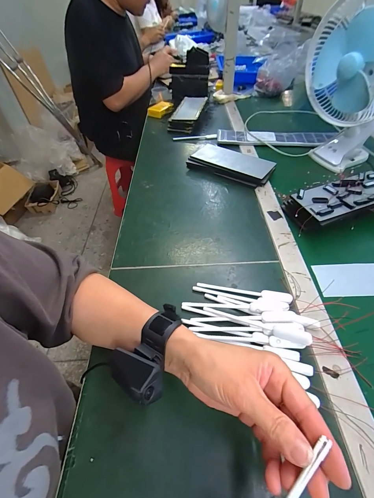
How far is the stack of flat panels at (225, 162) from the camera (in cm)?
61.0
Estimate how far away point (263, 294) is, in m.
0.369
